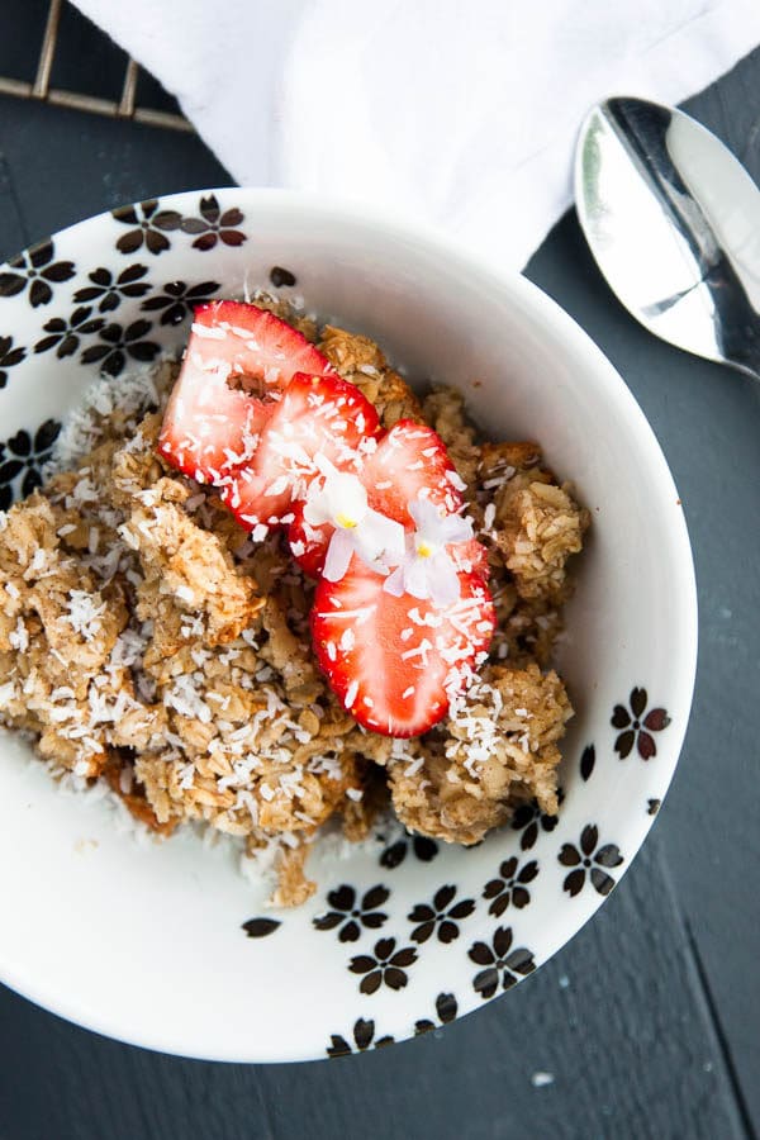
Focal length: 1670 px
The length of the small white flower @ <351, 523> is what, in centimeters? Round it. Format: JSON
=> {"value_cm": 2}
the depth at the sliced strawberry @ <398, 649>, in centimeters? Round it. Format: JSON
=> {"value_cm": 29}
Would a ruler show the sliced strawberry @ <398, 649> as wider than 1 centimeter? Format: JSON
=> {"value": true}
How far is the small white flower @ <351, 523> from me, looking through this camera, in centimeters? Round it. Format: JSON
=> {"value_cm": 27}
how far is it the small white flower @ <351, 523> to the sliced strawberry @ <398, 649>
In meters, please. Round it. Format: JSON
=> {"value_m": 0.03}
